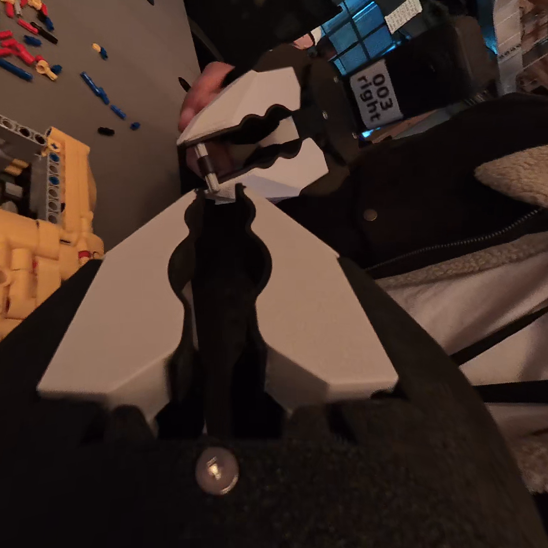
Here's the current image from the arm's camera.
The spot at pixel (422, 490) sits 2.2 in from the camera.
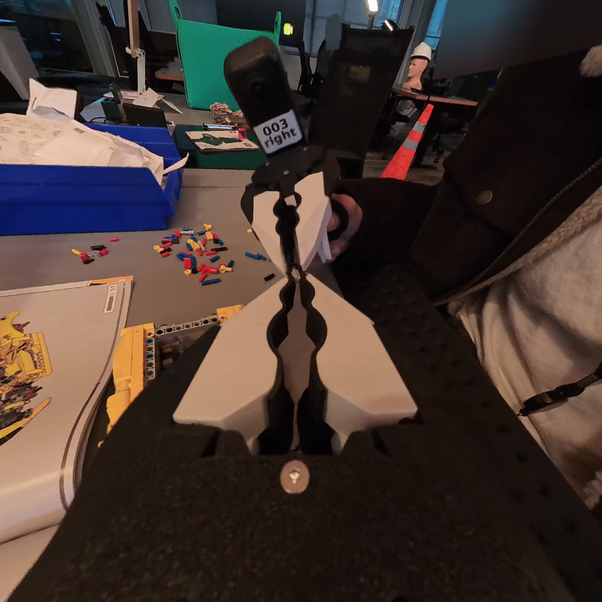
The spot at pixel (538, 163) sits 9.4 in from the camera.
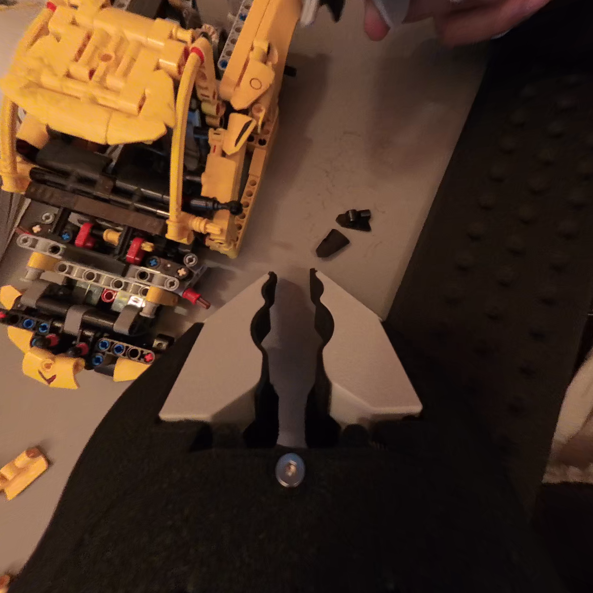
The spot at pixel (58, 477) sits 5.5 in from the camera.
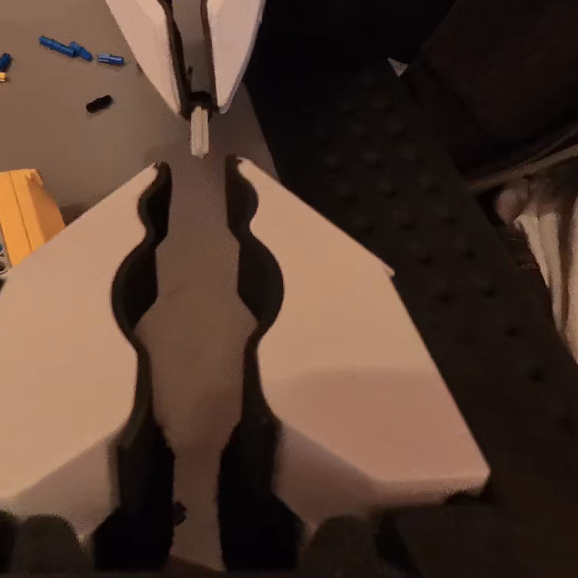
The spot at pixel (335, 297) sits 3.7 in from the camera.
